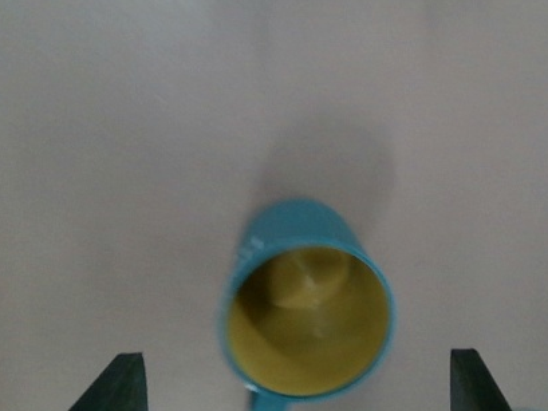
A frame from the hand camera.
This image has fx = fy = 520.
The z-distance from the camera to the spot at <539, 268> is 32.9 cm.
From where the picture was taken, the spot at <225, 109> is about 30.2 cm away.
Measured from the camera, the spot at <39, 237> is 31.8 cm away.
